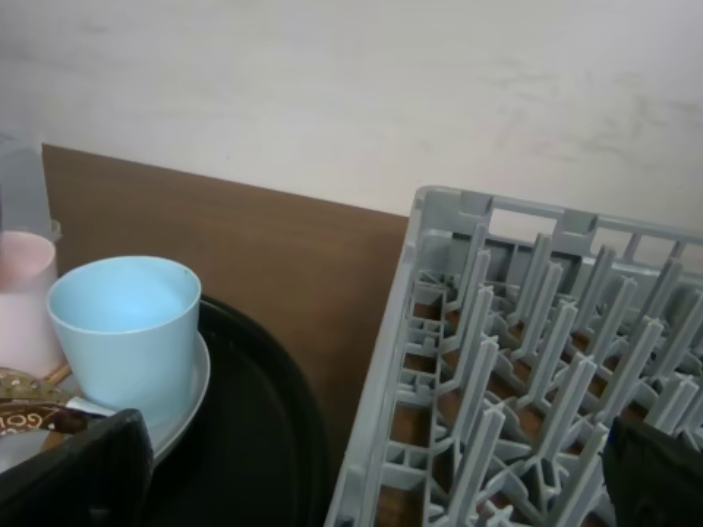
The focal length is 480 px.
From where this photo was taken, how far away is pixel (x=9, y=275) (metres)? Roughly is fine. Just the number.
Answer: 0.28
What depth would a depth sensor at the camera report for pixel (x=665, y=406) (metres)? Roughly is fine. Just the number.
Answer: 0.29
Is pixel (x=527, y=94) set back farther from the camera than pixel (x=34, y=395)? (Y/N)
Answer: Y.
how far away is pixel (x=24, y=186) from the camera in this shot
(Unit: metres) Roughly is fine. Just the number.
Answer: 0.43
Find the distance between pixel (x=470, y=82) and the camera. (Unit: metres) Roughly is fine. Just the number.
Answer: 0.54
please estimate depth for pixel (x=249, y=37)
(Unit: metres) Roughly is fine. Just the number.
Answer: 0.58
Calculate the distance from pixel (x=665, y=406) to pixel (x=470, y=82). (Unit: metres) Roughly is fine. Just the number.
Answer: 0.39
